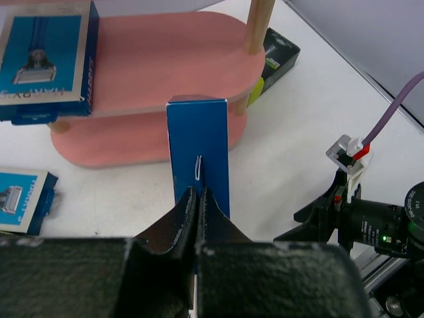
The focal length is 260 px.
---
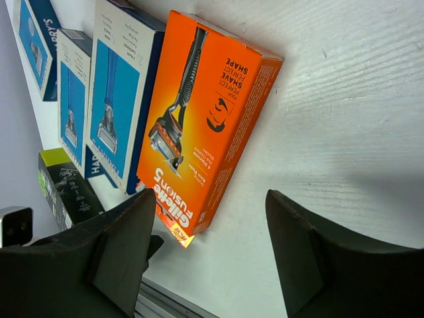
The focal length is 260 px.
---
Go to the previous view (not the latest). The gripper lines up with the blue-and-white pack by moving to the left.
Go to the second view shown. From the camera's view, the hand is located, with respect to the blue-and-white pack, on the right.
